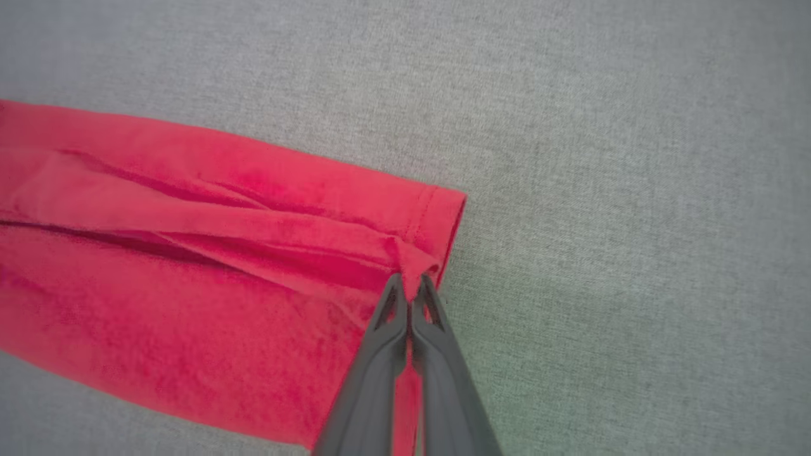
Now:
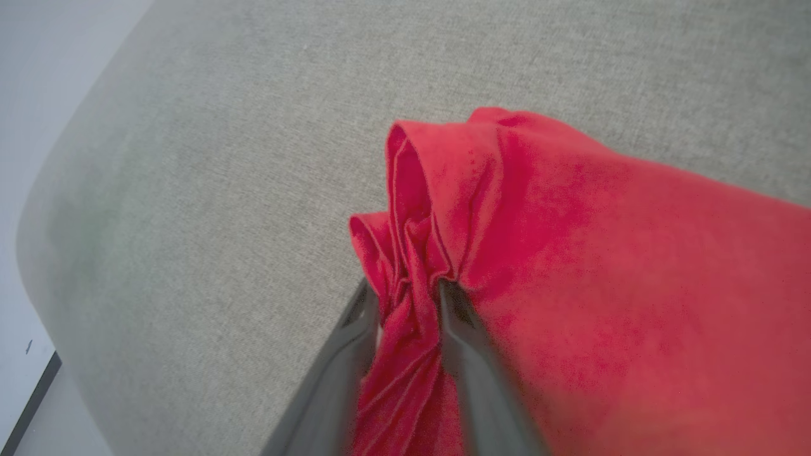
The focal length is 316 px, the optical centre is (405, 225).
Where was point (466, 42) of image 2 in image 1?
[99, 24]
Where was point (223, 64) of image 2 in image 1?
out of view
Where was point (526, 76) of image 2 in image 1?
[128, 44]
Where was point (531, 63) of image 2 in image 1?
[132, 35]
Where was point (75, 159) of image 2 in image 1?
out of view
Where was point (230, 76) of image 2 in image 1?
out of view
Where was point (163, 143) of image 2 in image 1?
out of view
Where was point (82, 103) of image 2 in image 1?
out of view
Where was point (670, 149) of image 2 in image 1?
[192, 78]
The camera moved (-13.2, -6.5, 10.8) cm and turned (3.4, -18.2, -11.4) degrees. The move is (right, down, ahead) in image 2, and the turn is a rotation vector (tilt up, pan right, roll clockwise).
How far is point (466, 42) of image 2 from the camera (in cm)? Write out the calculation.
In image 1: (99, 24)
Lens distortion: too large to triangulate
Estimated depth ≈ 14.9 cm
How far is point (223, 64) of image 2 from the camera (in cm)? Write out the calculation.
In image 1: out of view, so can't triangulate
Estimated depth ≈ 22.1 cm
